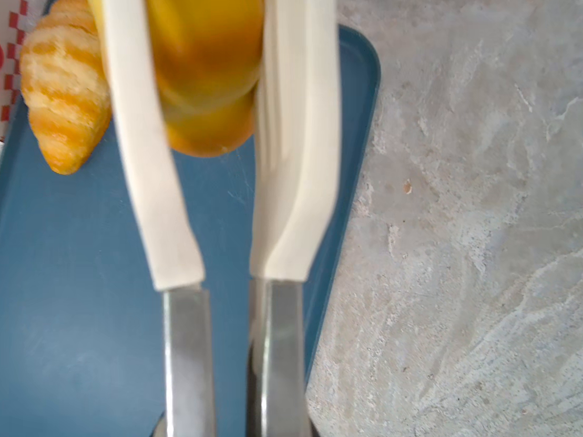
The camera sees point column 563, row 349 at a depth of 13.7 inches.
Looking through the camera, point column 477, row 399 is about 13.0 inches away.
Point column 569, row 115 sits 14.1 inches from the camera.
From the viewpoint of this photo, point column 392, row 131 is 12.6 inches away.
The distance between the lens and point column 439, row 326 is 12.8 inches.
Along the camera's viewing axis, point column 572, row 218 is 14.0 inches out.
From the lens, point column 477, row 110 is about 13.3 inches away.
